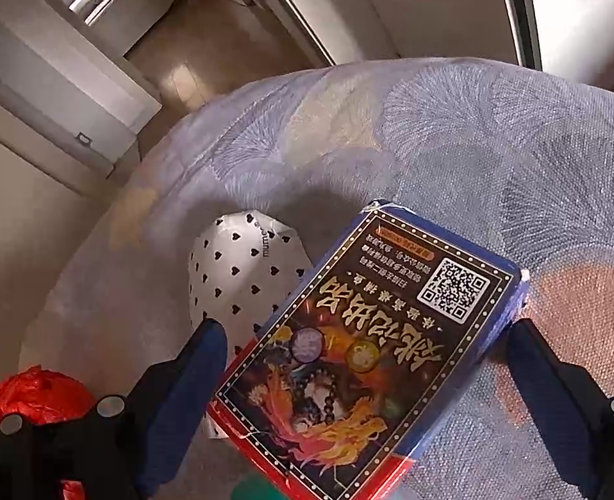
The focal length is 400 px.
| white heart-patterned packet visible | yes |
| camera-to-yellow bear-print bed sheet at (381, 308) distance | yellow bear-print bed sheet not visible |
| printed card box position in the image | (371, 359) |
